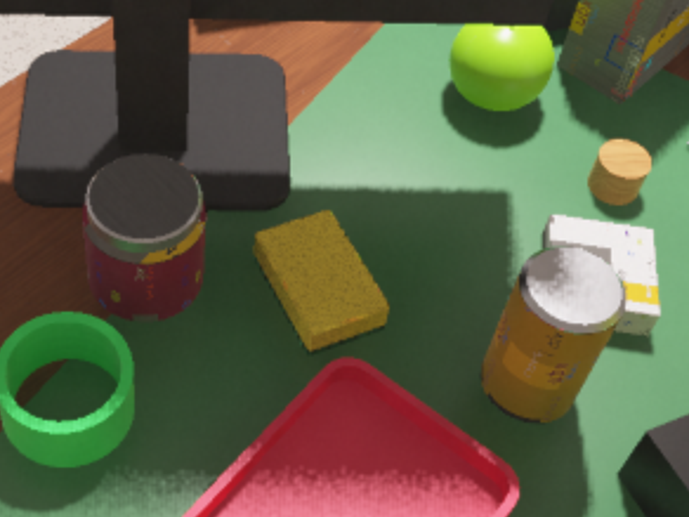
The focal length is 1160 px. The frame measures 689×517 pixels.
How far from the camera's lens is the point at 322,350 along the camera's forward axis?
837 mm

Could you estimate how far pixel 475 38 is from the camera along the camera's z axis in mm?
954

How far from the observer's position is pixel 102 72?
965mm

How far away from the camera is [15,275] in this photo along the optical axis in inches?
33.28

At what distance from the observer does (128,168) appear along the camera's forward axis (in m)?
0.792

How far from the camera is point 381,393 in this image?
815 millimetres

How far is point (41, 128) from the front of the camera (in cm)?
92.0

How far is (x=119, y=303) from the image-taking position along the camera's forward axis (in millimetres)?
813
